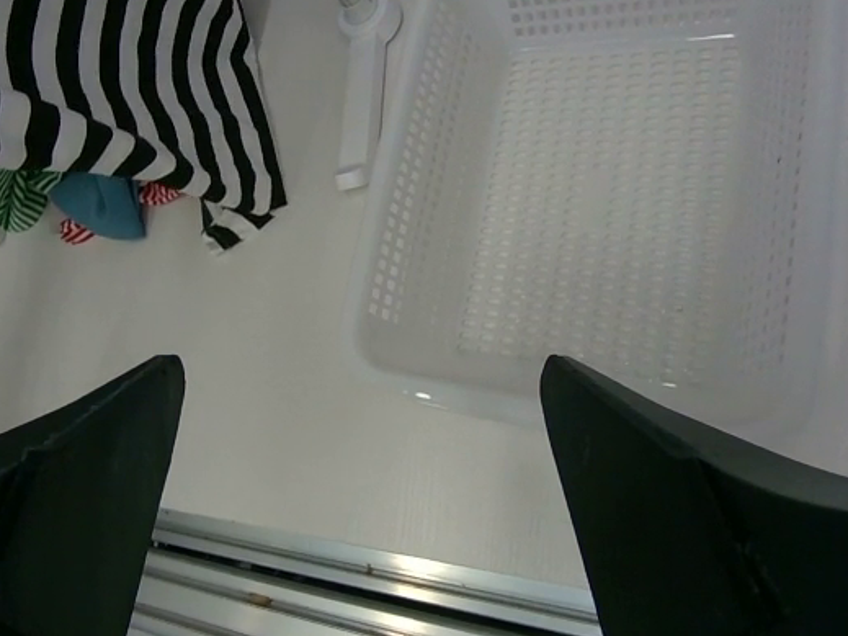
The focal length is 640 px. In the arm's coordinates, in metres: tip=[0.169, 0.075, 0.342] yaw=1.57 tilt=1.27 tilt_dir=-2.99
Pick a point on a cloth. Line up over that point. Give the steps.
Cloth: at (40, 26)
Going straight down, the gripper lands at: (584, 467)
Offset right in the image: about -0.276 m
Offset up in the image: about 0.275 m
Image right, in the arm's axes = (cos(yaw), sin(yaw)) = (cos(1.57), sin(1.57)) = (0.001, 1.000)
Image up, in the arm's axes = (-sin(yaw), cos(yaw)) = (-1.000, 0.001)
Move = offset right * image right + offset up * image up = -0.276 * (0.001, 1.000) + 0.275 * (-1.000, 0.001) = (-0.275, -0.276) m
New position = tip + move = (0.169, 0.075) + (-0.275, -0.276) = (-0.106, -0.201) m
Distance to move = sqrt((-0.275)^2 + (-0.276)^2) = 0.390 m
Lined up to begin with (within 0.02 m)? 0.390 >= 0.02, so no
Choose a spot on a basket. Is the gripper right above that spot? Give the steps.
Basket: at (602, 182)
Going straight down, the gripper lands at: (584, 467)
Offset right in the image: about 0.038 m
Offset up in the image: about 0.202 m
Image right, in the arm's axes = (cos(yaw), sin(yaw)) = (cos(1.57), sin(1.57)) = (0.001, 1.000)
Image up, in the arm's axes = (-sin(yaw), cos(yaw)) = (-1.000, 0.001)
Move = offset right * image right + offset up * image up = 0.038 * (0.001, 1.000) + 0.202 * (-1.000, 0.001) = (-0.202, 0.038) m
New position = tip + move = (0.169, 0.075) + (-0.202, 0.038) = (-0.033, 0.113) m
Distance to move = sqrt((-0.202)^2 + 0.038^2) = 0.206 m
Lined up (within 0.02 m)? 0.206 >= 0.02, so no
